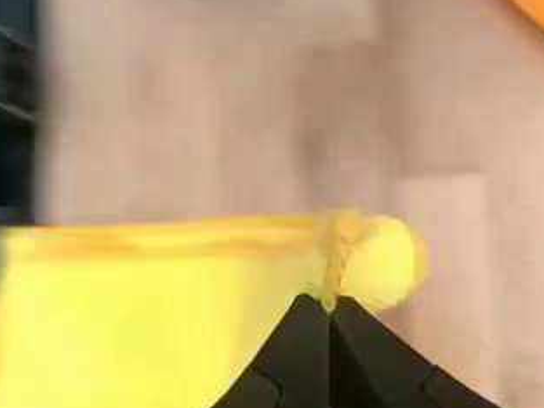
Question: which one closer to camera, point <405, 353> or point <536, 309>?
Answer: point <405, 353>

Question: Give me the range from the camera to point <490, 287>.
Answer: 283 mm

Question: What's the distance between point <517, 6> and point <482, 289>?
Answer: 156 mm

